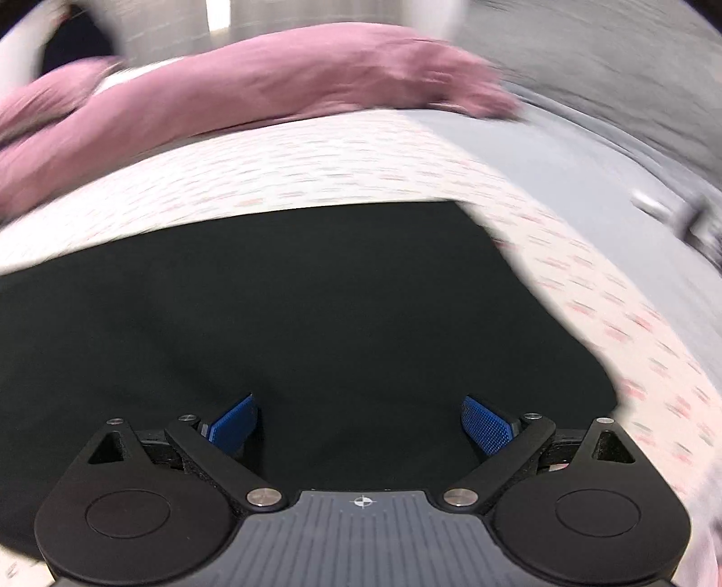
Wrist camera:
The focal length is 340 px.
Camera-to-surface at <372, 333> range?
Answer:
6.2 inches
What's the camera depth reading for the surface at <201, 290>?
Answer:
7.5 inches
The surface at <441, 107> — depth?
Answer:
23.4 inches
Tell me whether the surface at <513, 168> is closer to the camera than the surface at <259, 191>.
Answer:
no
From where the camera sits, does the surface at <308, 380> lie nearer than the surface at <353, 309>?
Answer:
yes
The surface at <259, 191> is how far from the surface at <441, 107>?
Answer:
19.9 inches
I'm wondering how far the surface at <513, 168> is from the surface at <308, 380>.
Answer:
14.2 inches
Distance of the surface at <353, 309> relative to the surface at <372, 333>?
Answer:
0.9 inches
